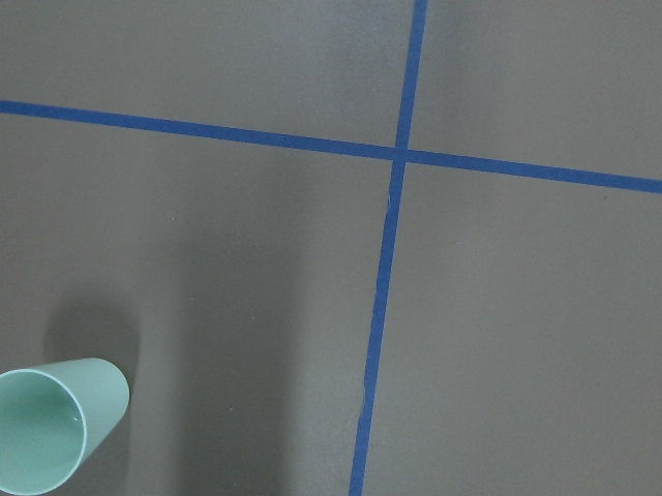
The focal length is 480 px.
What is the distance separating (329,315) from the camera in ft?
1.23

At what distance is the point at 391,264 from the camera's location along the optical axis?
0.37 meters

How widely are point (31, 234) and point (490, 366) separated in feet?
1.23

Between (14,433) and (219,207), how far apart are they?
210mm

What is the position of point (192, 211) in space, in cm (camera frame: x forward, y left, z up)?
(37.5, 10.9, 2.7)

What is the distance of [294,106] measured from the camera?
0.38 meters

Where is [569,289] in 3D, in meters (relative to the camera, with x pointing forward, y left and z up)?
(0.371, -0.185, -0.034)

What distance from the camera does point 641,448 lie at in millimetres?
369

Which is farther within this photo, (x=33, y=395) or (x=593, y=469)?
(x=593, y=469)

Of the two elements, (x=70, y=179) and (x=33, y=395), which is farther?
(x=70, y=179)

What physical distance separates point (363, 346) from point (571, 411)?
0.17 meters

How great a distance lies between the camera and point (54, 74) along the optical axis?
378 millimetres

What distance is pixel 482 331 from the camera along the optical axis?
1.220 ft

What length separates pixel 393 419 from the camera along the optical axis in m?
0.37

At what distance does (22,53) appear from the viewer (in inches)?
14.89

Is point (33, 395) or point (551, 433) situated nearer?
point (33, 395)

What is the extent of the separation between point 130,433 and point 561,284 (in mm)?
356

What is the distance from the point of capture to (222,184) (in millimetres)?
375

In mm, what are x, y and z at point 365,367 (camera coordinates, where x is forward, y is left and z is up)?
(373, -27, -95)

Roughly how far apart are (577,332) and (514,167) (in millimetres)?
137

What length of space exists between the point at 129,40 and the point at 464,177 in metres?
0.28
